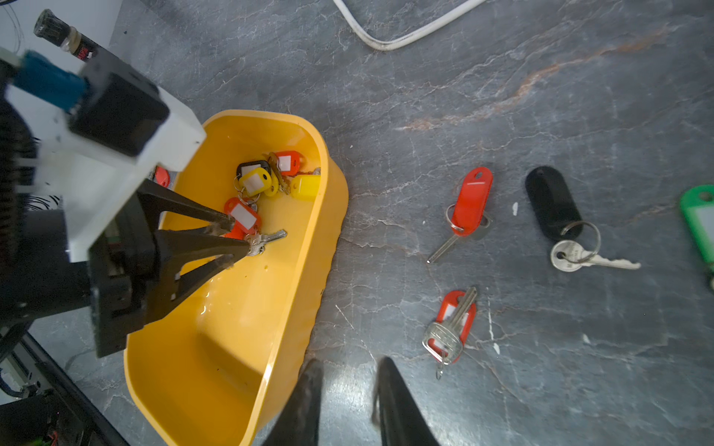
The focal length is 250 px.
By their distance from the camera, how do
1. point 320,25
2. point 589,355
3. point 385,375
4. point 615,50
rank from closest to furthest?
point 385,375 → point 589,355 → point 615,50 → point 320,25

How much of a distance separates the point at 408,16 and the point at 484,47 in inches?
3.20

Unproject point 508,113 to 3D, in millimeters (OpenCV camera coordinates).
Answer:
(120, -76, 188)

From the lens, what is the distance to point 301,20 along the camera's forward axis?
0.982 ft

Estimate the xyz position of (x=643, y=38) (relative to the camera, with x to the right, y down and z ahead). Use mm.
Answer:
(192, -112, 163)

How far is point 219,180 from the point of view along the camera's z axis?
0.863ft

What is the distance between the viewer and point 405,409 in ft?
0.222

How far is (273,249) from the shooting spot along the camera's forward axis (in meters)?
0.253

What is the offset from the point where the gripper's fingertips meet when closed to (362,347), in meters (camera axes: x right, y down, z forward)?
(0.010, 0.044, 0.107)

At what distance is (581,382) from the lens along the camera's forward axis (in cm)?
14.7

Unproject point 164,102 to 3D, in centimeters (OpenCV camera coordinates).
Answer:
(-9.3, -5.6, 12.5)

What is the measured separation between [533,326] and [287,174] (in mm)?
229

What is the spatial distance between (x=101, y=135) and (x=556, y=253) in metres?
0.255

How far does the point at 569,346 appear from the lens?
15.1cm

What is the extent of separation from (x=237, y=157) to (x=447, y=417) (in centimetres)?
28.1

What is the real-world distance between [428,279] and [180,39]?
518 mm

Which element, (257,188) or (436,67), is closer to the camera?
(436,67)

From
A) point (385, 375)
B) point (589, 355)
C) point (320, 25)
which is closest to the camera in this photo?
point (385, 375)

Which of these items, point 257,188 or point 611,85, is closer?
point 611,85

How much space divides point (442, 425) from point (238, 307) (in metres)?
0.204

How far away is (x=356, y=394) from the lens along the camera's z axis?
0.198m

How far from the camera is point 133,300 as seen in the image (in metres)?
0.147

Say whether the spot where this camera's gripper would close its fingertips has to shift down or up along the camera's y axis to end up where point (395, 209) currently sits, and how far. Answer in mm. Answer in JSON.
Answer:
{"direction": "up", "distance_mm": 60}

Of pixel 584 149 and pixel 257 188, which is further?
pixel 257 188

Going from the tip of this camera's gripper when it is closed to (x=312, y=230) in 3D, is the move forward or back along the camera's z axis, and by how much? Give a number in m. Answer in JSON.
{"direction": "forward", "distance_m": 0.069}

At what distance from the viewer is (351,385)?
200 mm

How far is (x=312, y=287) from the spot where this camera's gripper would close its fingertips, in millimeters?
100
